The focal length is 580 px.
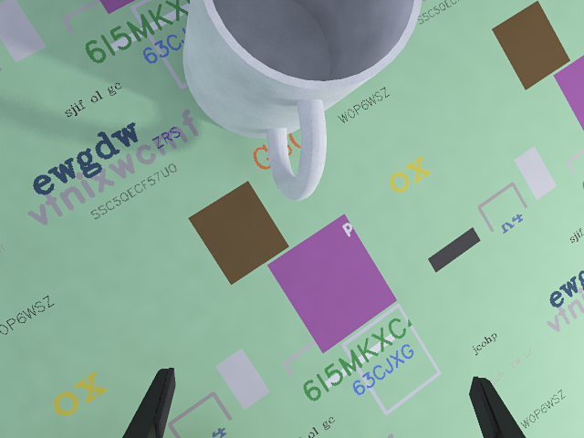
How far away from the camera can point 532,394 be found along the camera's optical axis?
1.134 feet

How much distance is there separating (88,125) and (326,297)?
155mm

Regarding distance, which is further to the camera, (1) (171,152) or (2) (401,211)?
(2) (401,211)

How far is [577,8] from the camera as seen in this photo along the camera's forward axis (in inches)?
14.10

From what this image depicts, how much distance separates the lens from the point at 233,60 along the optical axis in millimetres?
205

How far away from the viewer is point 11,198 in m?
0.282

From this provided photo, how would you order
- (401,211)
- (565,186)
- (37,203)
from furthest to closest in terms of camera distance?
(565,186) > (401,211) > (37,203)

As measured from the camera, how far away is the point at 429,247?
13.09 inches

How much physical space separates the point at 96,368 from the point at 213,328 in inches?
2.40

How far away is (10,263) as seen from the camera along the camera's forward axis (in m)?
0.282

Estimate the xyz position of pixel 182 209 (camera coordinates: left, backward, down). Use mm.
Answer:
(57, -301, -5)

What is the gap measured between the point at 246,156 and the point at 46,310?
128 millimetres

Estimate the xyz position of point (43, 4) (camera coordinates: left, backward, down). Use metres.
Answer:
(0.124, -0.287, -0.107)

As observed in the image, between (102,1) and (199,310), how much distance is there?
167mm

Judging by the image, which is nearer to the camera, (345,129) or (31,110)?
(31,110)

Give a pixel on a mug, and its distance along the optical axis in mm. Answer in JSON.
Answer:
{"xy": [291, 51], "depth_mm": 312}

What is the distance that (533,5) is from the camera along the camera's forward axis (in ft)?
1.152

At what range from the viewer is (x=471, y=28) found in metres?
0.341
